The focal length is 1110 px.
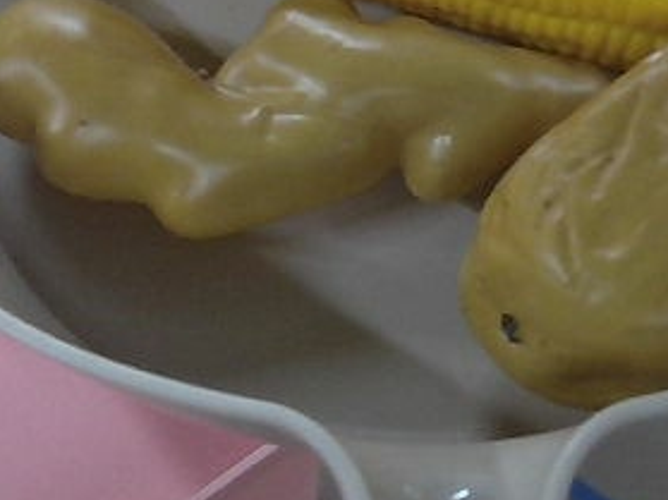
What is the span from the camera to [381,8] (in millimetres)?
201

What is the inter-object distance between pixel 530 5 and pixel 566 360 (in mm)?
63

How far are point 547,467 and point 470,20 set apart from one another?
88 mm

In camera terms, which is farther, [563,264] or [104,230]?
[104,230]

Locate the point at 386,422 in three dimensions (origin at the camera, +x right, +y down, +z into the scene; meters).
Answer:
(0.009, 0.029, 0.190)

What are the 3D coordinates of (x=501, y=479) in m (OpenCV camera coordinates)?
(0.021, 0.028, 0.137)

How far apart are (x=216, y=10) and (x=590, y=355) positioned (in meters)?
0.101

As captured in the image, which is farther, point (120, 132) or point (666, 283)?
point (120, 132)

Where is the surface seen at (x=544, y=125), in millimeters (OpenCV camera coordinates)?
(35, -21, 185)

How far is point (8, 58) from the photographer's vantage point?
19.3 cm

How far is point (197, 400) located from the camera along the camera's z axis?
0.145m

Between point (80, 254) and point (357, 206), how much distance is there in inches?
2.00

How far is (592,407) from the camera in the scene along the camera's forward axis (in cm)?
16.8

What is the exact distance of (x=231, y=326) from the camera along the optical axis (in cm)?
19.9

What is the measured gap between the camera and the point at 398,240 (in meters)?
0.199

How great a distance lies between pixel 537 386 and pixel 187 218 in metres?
0.063

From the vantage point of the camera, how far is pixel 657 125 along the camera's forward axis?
16.4 cm

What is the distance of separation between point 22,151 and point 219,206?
0.150 feet

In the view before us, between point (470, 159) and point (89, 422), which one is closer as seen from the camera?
point (470, 159)

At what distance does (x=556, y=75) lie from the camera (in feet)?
0.613

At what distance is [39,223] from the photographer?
0.205 m

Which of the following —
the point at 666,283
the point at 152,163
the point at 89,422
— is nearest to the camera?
the point at 666,283

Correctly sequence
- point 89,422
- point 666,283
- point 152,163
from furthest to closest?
point 89,422 → point 152,163 → point 666,283
